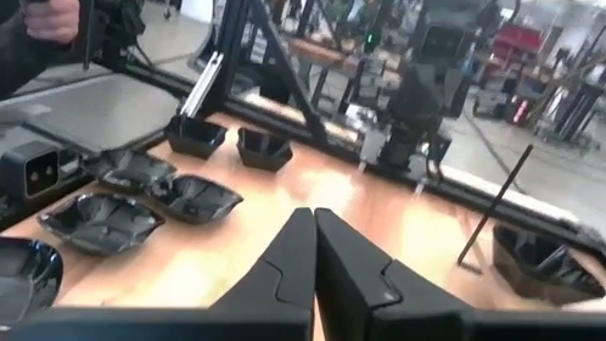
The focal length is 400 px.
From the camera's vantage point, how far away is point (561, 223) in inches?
26.44

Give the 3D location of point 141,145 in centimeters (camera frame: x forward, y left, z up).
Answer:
(51.6, 21.4, 3.3)

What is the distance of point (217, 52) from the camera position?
26.93 inches

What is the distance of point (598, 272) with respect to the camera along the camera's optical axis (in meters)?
0.571

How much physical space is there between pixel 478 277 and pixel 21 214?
1.545 ft

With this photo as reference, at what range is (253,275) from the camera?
0.226 feet

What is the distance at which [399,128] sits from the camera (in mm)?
647

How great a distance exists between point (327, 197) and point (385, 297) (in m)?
0.482

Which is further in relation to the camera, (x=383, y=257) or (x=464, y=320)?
(x=383, y=257)

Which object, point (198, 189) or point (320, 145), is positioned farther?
point (320, 145)

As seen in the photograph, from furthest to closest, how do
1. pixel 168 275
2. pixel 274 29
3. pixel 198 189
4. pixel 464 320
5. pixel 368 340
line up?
pixel 274 29 > pixel 198 189 > pixel 168 275 > pixel 368 340 > pixel 464 320

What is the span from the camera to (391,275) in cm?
7.1

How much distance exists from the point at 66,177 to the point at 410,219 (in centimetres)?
41.9

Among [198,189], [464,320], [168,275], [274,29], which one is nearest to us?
[464,320]

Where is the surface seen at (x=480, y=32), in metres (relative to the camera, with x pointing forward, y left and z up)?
(0.469, -0.196, 0.155)

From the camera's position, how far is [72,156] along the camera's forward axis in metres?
0.389

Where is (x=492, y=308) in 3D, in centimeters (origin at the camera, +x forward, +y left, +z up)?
(42.2, -18.8, -13.9)

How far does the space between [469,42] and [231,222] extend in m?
0.329

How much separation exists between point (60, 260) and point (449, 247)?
43.0 centimetres

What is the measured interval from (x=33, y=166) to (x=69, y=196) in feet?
0.194

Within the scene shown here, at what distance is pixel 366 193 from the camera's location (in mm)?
590

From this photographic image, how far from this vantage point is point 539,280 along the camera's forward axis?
393mm

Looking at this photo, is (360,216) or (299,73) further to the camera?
(299,73)
